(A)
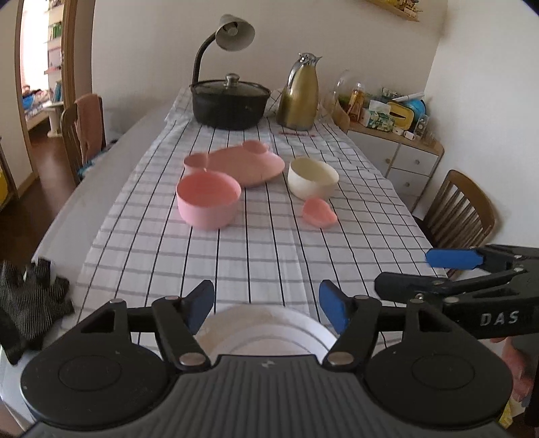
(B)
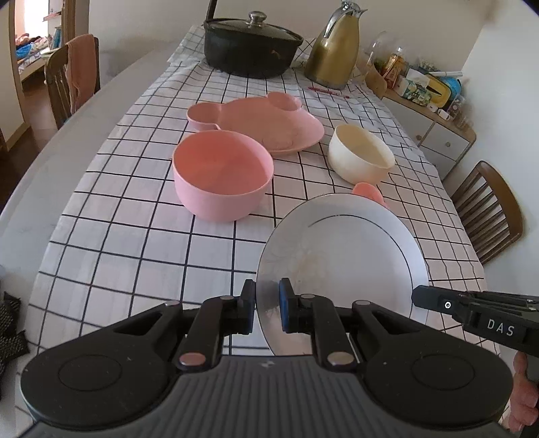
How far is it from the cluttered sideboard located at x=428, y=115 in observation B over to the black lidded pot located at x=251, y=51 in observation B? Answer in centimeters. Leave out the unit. 78.0
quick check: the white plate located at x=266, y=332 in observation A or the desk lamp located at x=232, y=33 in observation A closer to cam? white plate
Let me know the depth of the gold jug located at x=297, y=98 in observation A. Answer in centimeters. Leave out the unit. 80.7
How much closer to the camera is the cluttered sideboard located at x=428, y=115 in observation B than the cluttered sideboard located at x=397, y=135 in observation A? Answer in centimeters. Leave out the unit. 26.1
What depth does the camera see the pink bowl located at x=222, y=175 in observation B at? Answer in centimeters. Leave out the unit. 31.1
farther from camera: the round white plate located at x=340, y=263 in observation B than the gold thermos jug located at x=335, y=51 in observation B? no
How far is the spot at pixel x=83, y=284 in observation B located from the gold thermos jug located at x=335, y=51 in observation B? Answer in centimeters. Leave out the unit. 77.7
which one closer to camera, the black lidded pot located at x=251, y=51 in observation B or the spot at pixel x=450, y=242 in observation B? spot at pixel x=450, y=242 in observation B
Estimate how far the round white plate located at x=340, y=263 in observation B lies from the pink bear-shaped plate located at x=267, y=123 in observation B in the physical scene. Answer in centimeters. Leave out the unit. 32.8
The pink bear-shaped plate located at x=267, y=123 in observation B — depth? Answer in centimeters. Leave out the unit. 43.0
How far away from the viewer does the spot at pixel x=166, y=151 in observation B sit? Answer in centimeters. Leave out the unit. 33.4
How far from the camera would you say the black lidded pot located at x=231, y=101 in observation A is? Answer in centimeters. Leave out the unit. 68.5
